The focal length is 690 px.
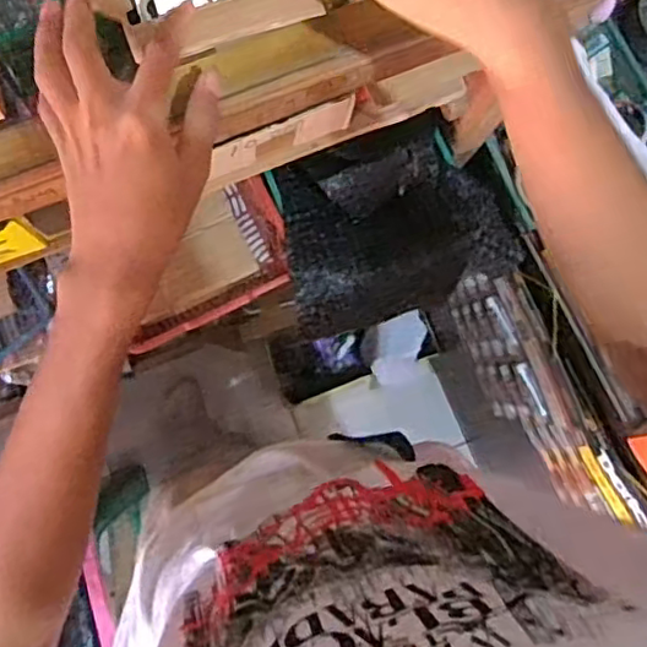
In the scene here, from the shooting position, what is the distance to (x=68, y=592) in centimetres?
43.4

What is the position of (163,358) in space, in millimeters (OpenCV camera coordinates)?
(-339, 52, 1451)

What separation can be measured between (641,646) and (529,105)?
0.228 meters

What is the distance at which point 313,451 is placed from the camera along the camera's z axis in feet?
2.342

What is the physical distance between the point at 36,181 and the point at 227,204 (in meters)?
0.459

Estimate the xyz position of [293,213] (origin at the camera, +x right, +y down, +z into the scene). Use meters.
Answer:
(-0.042, -0.141, 0.834)

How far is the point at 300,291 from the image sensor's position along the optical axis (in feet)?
2.644

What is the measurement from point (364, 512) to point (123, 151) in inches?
11.39

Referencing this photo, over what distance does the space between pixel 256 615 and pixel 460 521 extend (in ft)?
0.487

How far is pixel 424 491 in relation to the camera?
21.24 inches

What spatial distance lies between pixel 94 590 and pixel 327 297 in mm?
471

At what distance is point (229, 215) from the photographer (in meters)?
0.889

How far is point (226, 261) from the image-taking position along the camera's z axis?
0.870m

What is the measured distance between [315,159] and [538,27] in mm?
479

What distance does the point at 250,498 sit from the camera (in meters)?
0.656

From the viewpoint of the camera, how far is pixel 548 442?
115.3cm

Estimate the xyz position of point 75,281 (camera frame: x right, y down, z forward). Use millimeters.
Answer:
(-140, -26, 376)

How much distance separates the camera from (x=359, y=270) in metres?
0.818
